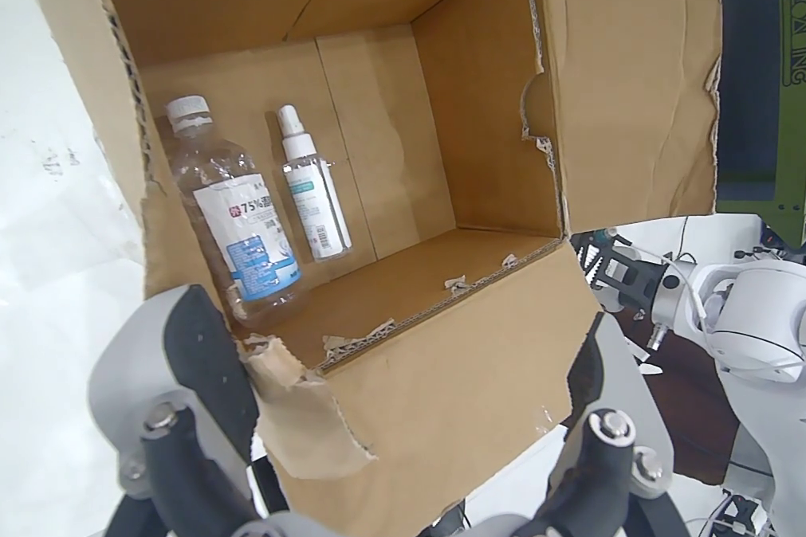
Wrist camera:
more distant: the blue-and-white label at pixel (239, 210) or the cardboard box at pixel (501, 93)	the cardboard box
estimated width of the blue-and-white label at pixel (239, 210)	0.048 m
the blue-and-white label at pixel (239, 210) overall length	0.090 m
